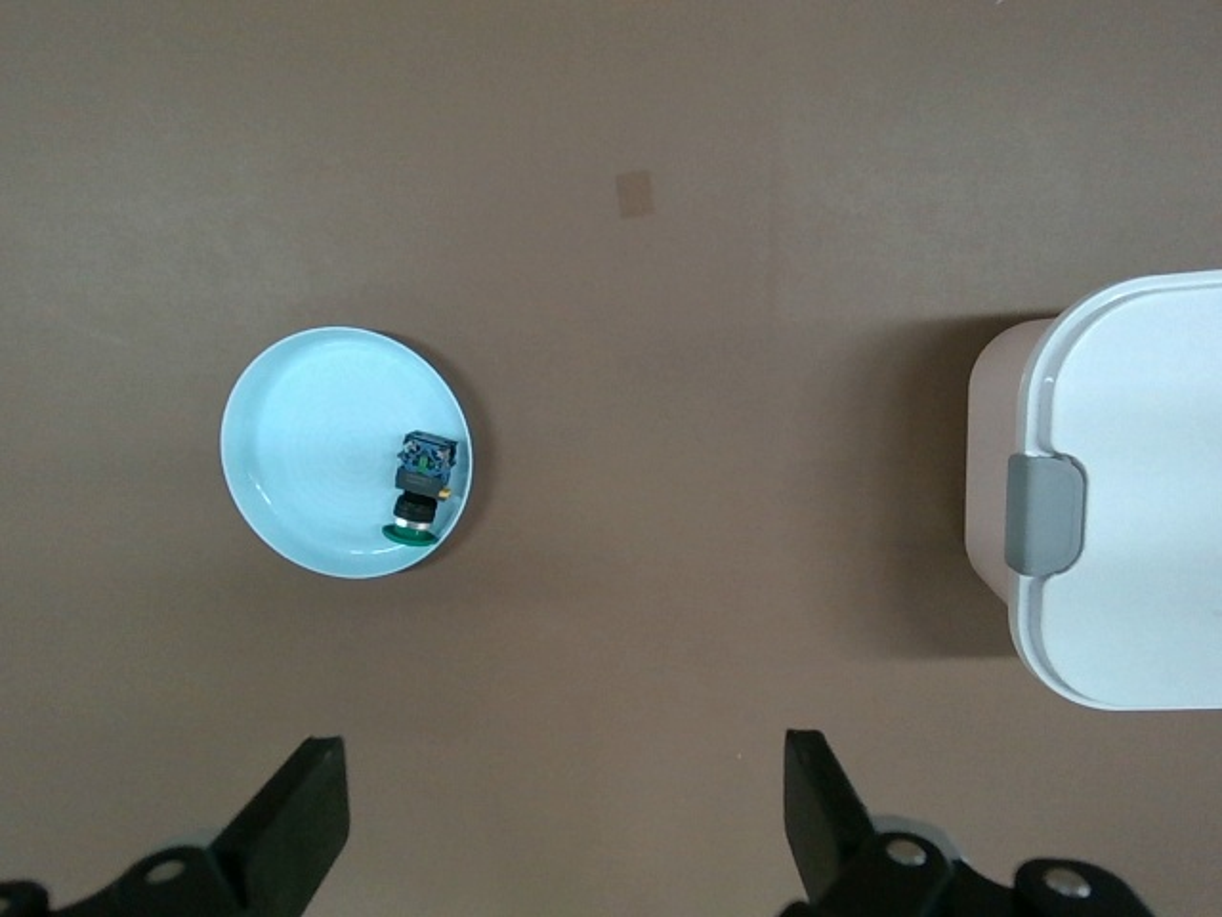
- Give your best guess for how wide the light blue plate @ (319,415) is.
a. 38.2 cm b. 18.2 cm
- b. 18.2 cm
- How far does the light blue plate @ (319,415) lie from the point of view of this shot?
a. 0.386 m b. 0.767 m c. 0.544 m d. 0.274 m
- c. 0.544 m
